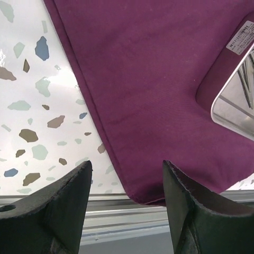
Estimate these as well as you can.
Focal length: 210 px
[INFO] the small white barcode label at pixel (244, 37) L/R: right
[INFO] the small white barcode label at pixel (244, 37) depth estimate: 10.1 in
